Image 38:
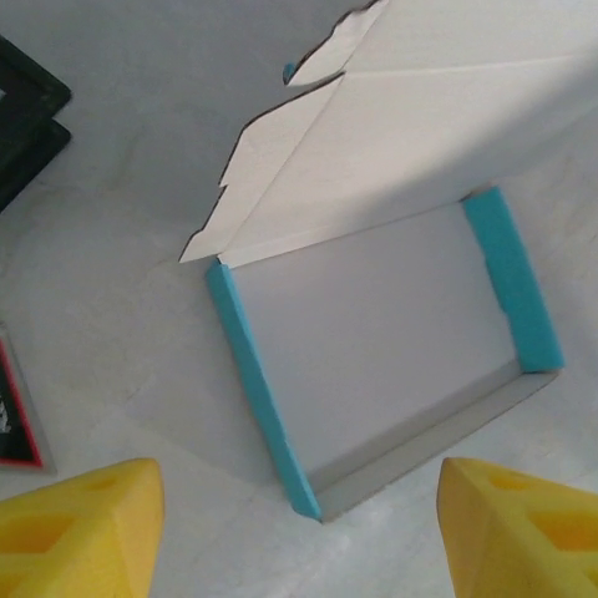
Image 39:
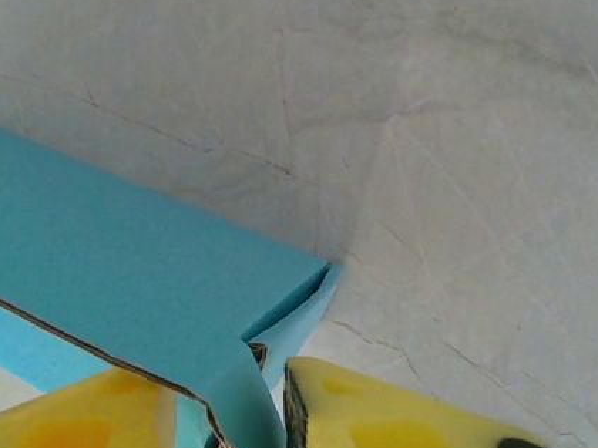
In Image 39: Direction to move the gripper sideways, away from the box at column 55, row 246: right.
